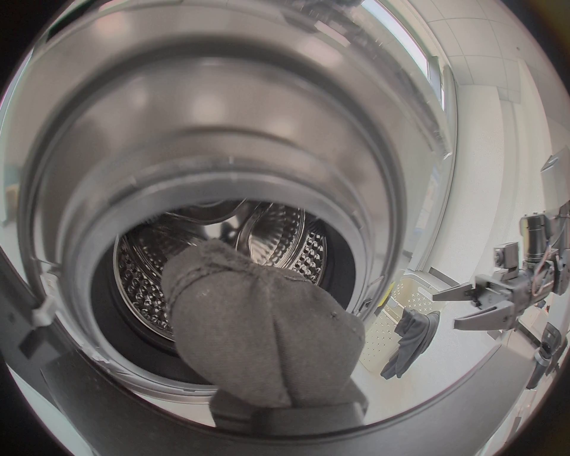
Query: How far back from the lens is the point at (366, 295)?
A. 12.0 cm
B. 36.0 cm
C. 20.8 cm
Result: C. 20.8 cm
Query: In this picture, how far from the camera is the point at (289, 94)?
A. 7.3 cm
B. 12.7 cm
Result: A. 7.3 cm
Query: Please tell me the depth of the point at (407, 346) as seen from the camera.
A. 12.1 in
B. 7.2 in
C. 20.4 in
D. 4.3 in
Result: A. 12.1 in
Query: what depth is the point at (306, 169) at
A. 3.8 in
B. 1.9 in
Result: A. 3.8 in
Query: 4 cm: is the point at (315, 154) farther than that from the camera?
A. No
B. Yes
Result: B. Yes
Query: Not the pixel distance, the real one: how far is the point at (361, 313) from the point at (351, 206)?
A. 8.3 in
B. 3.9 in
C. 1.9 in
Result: A. 8.3 in
